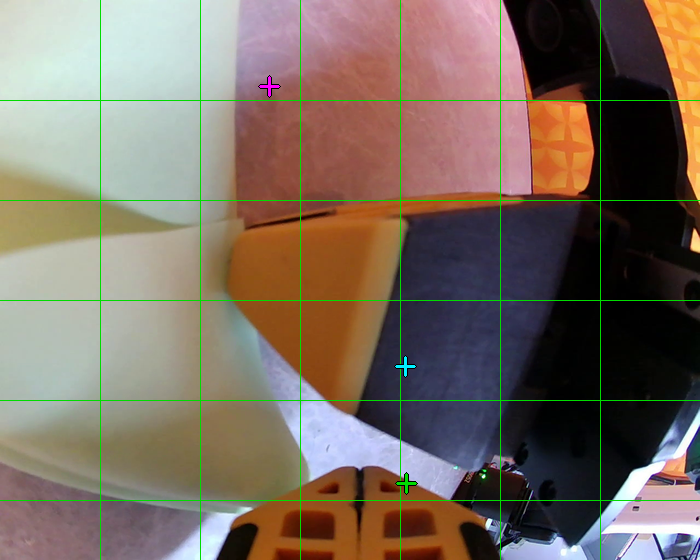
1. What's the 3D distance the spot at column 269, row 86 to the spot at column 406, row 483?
Around 4.1 inches
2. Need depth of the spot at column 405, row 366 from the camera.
Around 2.4 inches
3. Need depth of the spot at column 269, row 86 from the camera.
Around 3.2 inches
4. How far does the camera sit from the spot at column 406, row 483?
Around 3.0 inches
